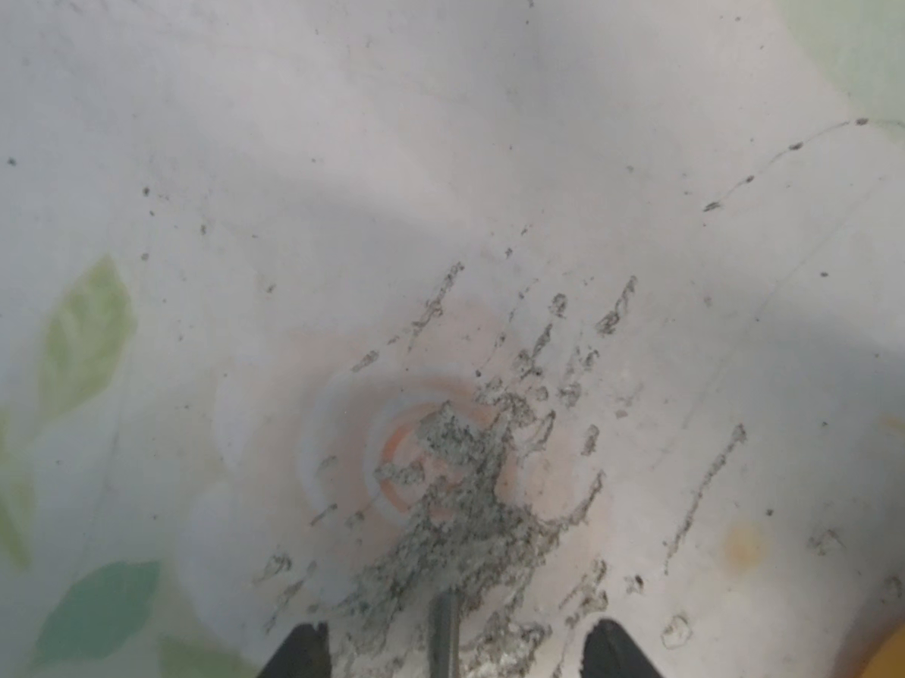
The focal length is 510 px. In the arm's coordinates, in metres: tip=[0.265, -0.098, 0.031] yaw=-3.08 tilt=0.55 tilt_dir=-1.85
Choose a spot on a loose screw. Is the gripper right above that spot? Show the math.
Loose screw: at (442, 672)
Where the gripper would land: (435, 580)
Error right in the image ≈ 0.002 m
Error up in the image ≈ -0.020 m
Image right, in the arm's axes = (cos(yaw), sin(yaw)) = (cos(-3.08), sin(-3.08)) = (-0.998, -0.062)
Image up, in the arm's axes = (-sin(yaw), cos(yaw)) = (0.062, -0.998)
Move = error right × image right + error up × image up = 0.002 × (-0.998, -0.062) + (-0.020) × (0.062, -0.998) = (-0.003, 0.020) m
New position = tip + move = (0.265, -0.098) + (-0.003, 0.020) = (0.262, -0.078) m
Distance to move = √((-0.003)² + 0.020²) = 0.02022 m
Lined up (within 0.02 m)? 0.02022 ≥ 0.02, so no
